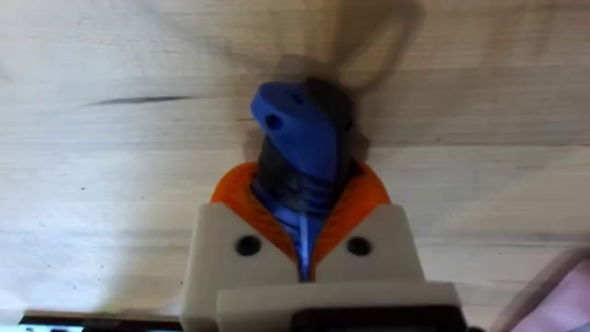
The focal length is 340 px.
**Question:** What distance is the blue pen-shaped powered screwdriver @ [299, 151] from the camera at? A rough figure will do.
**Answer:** ~16 centimetres

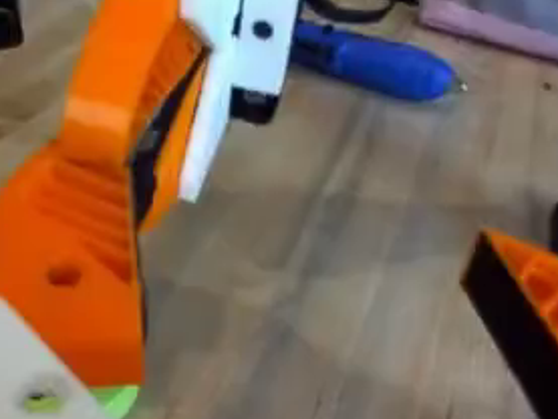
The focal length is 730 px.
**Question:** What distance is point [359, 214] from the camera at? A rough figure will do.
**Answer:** ~54 centimetres

